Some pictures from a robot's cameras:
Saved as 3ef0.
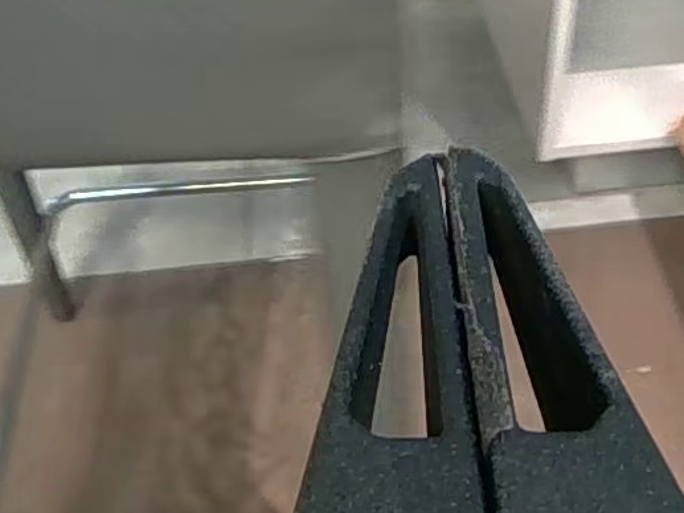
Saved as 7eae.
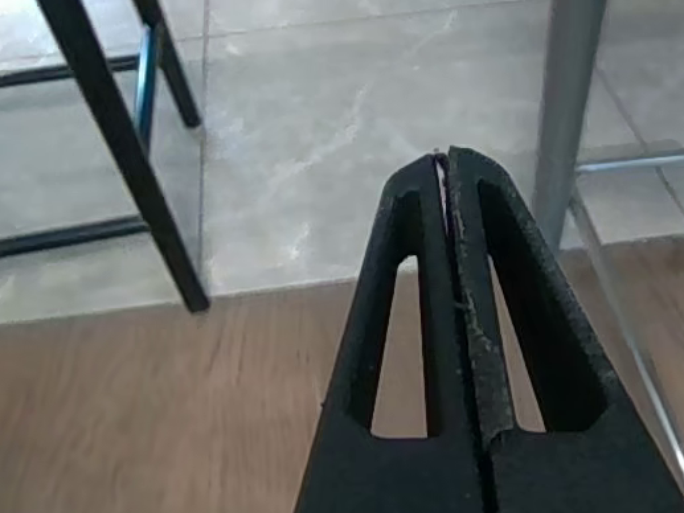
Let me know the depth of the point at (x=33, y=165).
120.0 cm.
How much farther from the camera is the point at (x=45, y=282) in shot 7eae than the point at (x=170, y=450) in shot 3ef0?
17.8 cm.
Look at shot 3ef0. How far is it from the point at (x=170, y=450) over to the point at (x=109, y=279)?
25.3 cm.
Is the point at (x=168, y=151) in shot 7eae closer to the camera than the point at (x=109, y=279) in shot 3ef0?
Nope.
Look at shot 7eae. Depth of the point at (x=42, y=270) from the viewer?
105.5 cm.
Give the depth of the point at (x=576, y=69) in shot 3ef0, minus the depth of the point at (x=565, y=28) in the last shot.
35.7 cm.
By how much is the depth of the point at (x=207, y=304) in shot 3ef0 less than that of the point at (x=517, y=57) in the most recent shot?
32.4 cm.
